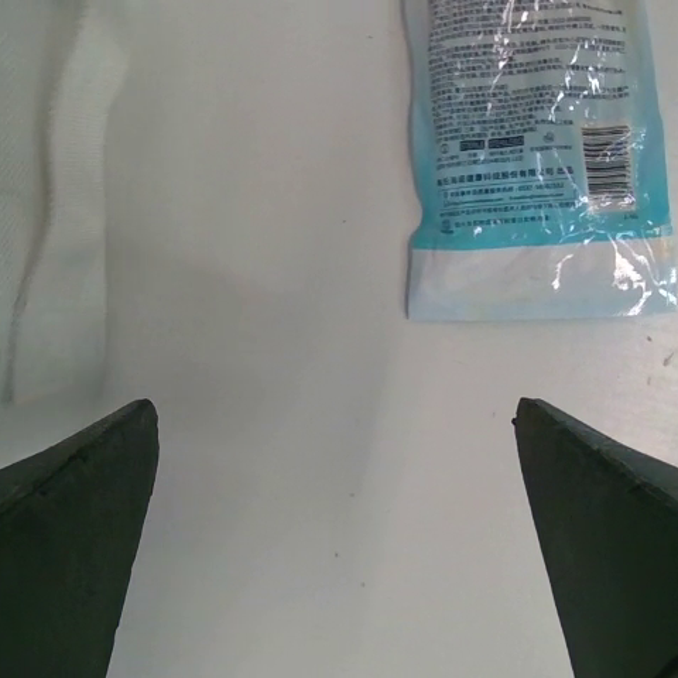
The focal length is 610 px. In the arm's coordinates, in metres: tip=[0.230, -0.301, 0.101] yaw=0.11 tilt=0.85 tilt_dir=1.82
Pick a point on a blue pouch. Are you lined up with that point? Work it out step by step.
Blue pouch: at (541, 243)
Where the gripper would land, going straight down: (374, 377)
Offset right in the picture: about 0.060 m
Offset up in the picture: about 0.050 m
Picture right, in the arm's axes = (cos(yaw), sin(yaw)) = (cos(0.11), sin(0.11)) = (0.994, 0.110)
Picture up, in the arm's axes = (-sin(yaw), cos(yaw)) = (-0.110, 0.994)
Move = offset right * picture right + offset up * picture up = 0.060 * (0.994, 0.110) + 0.050 * (-0.110, 0.994) = (0.054, 0.056) m
Goal = tip + move = (0.230, -0.301) + (0.054, 0.056) = (0.284, -0.245) m
Distance to move = sqrt(0.054^2 + 0.056^2) = 0.078 m
Lined up (within 0.02 m)? 0.078 >= 0.02, so no
